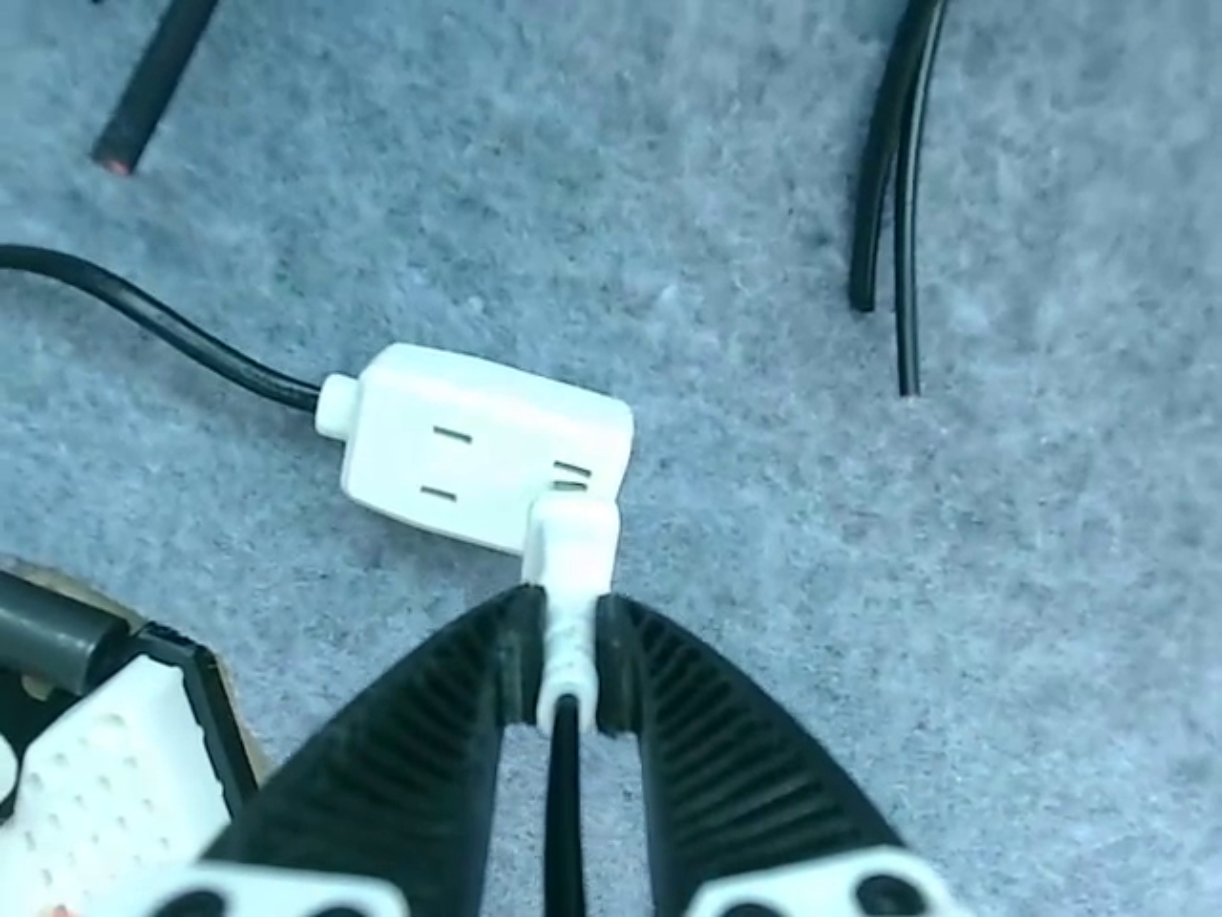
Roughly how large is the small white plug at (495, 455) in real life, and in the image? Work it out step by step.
Real span ~ 5.8 cm
Opposite edges: (317, 406), (617, 489)
Span in the image = sqrt((617 - 317)**2 + (489 - 406)**2) = 311 px
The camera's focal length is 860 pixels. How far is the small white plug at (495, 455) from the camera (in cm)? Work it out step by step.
Depth = focal length * real span / span in the image = 860 * 5.8 / 311 = 16.0 cm
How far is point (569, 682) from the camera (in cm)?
11.3
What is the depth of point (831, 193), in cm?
15.0
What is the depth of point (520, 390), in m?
0.153
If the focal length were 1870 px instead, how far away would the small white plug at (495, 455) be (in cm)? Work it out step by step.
Depth = focal length * real span / span in the image = 1870 * 5.8 / 311 = 34.9 cm
